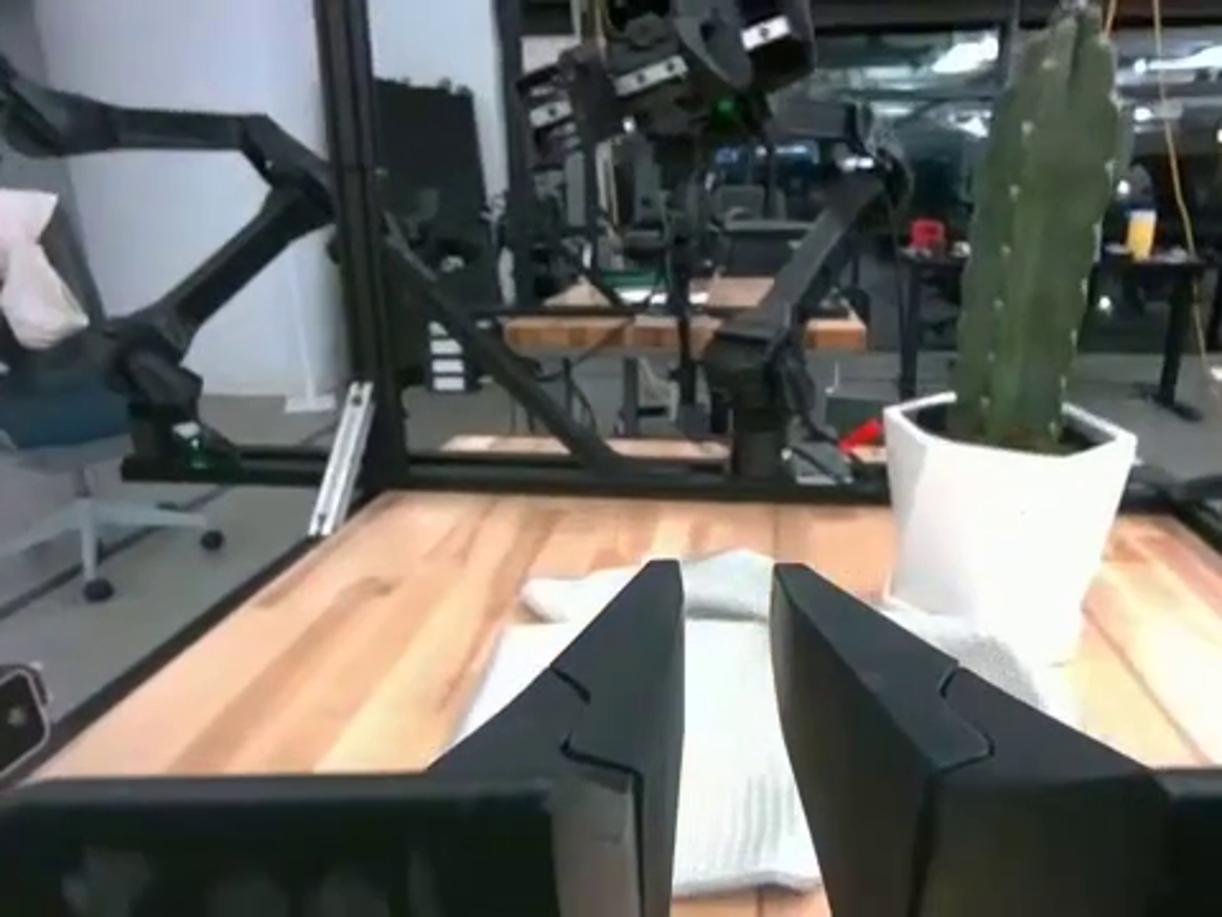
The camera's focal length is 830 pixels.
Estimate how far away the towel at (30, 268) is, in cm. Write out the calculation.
Physical size ≈ 49.2 cm
Opposite edges: (10, 189), (50, 345)
Apparent size = √((50 − 10)² + (345 − 189)²) = 161 px
Distance from the camera = focal length × physical size ÷ apparent size = 830 × 49.2 ÷ 161 = 253.6 cm
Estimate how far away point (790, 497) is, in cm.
75.9
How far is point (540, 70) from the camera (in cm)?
51.7
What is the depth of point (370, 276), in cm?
73.6
